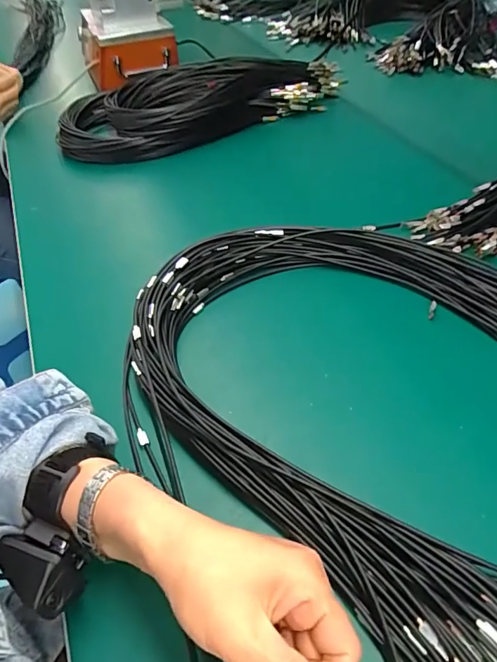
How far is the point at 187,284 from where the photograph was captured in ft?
1.614

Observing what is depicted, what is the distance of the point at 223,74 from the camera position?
0.867 m

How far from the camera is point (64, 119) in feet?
2.708

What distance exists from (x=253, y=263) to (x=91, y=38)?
79.2 cm

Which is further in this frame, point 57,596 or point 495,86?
point 495,86

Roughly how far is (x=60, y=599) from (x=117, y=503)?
6.8 centimetres

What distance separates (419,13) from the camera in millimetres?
1318

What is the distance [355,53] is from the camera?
3.738ft

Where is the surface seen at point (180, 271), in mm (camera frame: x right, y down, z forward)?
(-74, -64, 488)

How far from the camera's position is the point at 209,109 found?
790 mm

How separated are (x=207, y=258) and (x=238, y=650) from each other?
0.394 metres

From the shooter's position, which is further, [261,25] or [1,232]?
[261,25]

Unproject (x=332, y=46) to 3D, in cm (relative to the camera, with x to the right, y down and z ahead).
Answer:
(21.5, -73.1, 115.3)

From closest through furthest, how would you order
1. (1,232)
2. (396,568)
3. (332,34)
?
(396,568), (1,232), (332,34)

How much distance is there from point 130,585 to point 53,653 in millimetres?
100

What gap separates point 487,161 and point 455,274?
2.508ft

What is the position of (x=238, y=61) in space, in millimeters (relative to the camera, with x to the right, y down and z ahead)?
(-19, -524, 873)

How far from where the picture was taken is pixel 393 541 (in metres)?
0.300

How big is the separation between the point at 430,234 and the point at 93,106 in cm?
70.5

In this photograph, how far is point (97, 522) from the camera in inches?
10.36

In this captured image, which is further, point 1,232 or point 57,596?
point 1,232

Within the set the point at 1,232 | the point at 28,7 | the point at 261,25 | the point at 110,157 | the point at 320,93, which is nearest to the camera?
the point at 110,157

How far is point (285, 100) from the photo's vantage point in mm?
847
